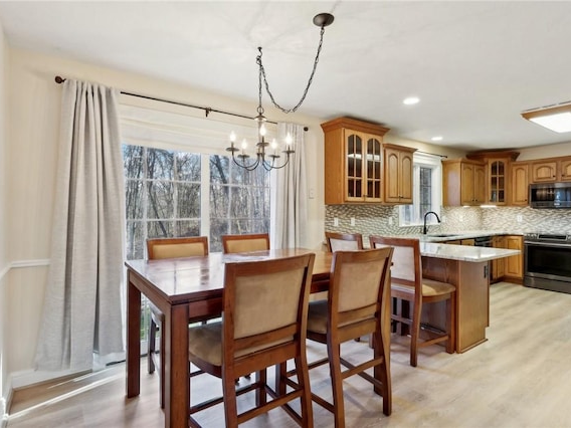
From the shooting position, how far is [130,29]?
2.09 meters

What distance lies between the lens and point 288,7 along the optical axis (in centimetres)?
184

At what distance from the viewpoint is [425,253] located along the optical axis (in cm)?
291

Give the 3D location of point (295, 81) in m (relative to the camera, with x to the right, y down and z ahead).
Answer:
(0.08, -1.17, 2.88)

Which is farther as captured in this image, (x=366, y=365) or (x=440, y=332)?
(x=440, y=332)

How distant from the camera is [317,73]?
2728 millimetres

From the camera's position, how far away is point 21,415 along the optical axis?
6.61 feet

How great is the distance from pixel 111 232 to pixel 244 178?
1434 mm

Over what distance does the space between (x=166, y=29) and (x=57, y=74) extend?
105cm

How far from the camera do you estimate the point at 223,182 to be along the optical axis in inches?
133

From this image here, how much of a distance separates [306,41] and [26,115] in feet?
6.85

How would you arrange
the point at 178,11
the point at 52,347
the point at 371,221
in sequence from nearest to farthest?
the point at 178,11 → the point at 52,347 → the point at 371,221

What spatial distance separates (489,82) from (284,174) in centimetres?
209

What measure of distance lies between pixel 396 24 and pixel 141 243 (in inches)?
103

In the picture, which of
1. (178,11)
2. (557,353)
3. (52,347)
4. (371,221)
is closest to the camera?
(178,11)

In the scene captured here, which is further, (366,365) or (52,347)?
(52,347)

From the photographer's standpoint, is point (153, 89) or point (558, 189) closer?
point (153, 89)

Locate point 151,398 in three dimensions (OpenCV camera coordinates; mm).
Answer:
(-907, 1246, 2198)

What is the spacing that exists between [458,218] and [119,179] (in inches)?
223

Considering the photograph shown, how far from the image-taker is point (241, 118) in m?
3.39

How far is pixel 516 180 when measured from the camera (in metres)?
5.68

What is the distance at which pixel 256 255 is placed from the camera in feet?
8.33

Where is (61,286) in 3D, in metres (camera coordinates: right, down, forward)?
(-1.64, 0.54, 2.39)
